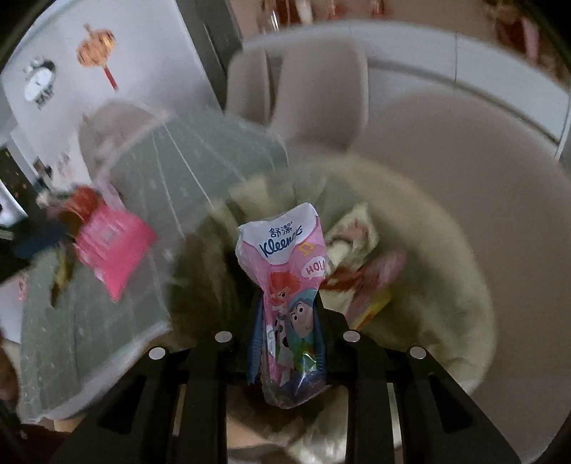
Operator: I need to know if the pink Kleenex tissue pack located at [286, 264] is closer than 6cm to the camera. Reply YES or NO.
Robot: NO.
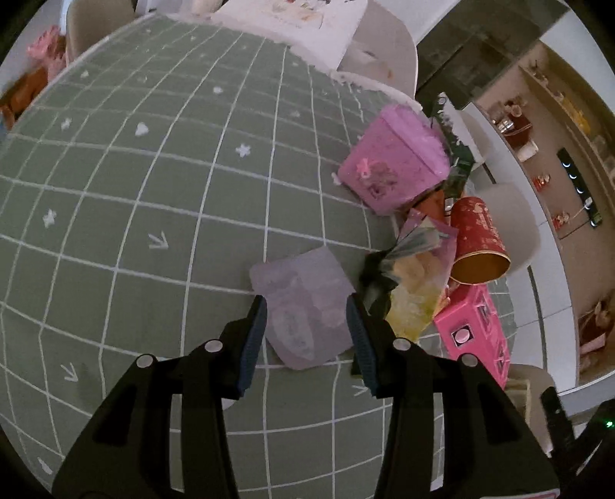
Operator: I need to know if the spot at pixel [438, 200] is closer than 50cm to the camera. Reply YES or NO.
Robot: YES.
